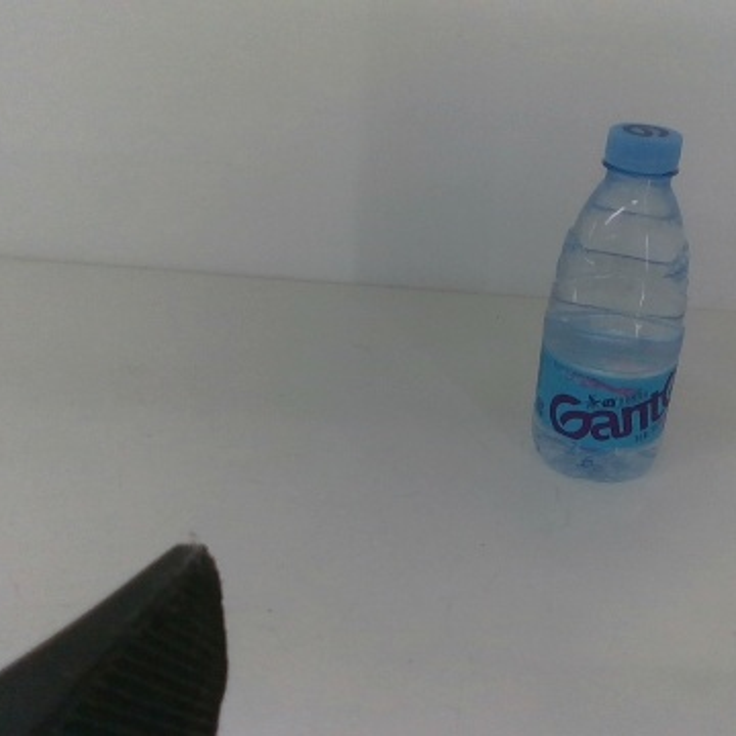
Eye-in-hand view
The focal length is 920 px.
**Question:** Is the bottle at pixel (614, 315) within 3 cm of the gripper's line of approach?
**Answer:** no

